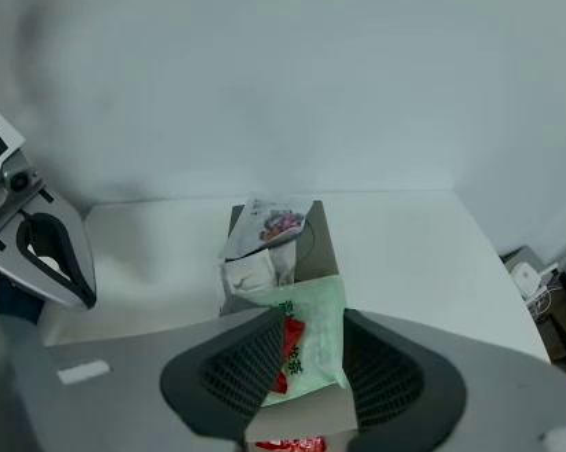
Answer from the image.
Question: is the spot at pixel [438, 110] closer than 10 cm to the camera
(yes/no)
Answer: No.

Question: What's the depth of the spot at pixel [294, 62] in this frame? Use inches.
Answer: 8.6 in.

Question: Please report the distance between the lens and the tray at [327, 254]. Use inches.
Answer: 8.8 in.

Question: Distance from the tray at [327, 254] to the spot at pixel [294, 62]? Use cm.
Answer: 24.2 cm.

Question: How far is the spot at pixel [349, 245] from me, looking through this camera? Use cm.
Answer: 30.9 cm.

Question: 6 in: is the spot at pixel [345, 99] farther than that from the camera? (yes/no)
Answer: Yes.

